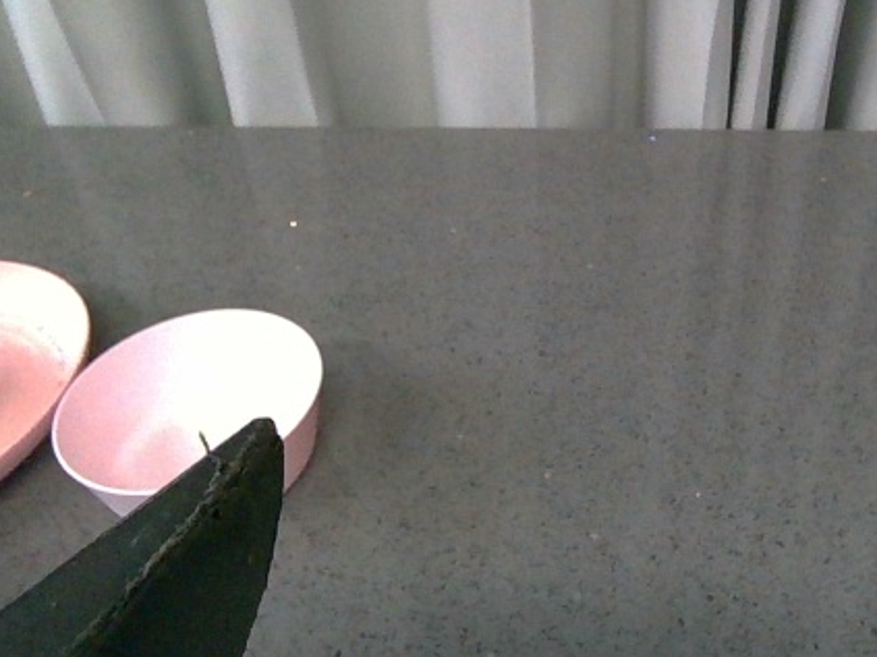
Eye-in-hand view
gripper tip distance to the bowl at (185, 382) (millimetres): 384
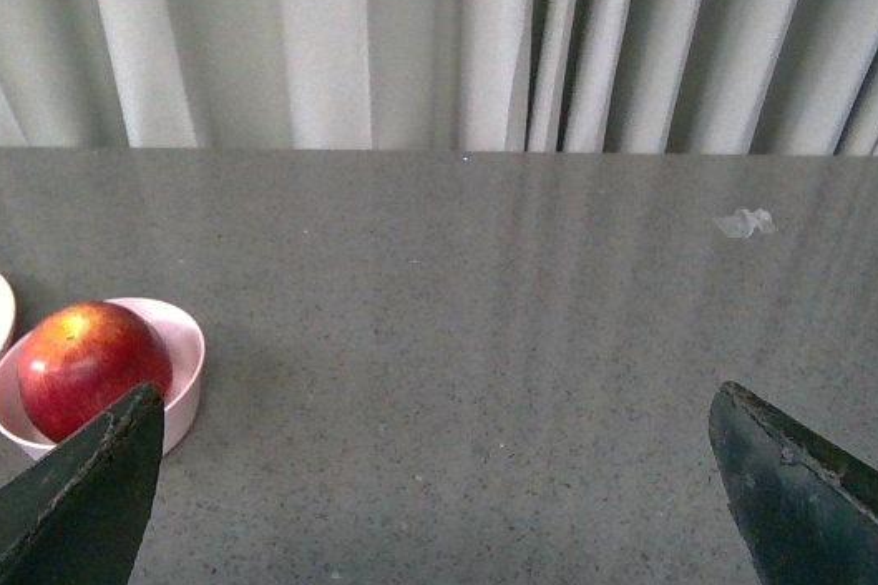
gripper tip distance to the bowl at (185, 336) (millimetres): 340
